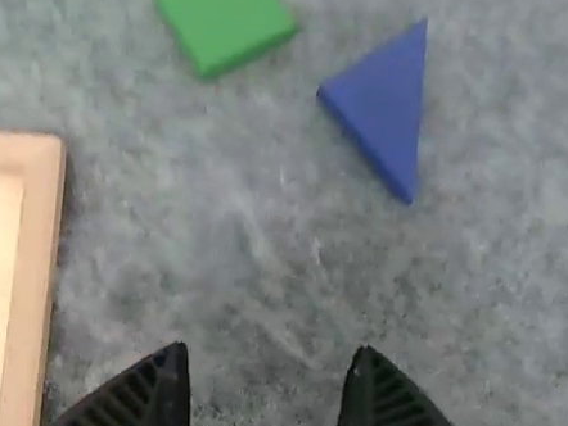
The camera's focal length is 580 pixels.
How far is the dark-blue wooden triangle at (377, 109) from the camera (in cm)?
19.3
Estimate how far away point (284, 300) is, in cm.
18.1
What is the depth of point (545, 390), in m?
0.187
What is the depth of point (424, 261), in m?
0.190
